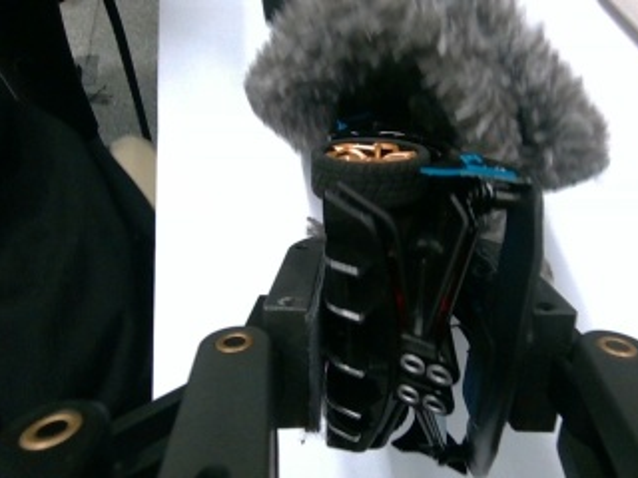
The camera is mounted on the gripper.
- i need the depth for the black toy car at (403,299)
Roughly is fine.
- About 8 cm
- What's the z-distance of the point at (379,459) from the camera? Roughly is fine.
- About 15 cm
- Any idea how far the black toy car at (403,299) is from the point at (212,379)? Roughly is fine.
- About 4 cm
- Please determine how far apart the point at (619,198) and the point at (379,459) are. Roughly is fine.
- About 17 cm
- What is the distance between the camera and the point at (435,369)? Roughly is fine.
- About 8 cm
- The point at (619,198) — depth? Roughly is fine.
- About 20 cm
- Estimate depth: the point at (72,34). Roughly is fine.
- About 147 cm
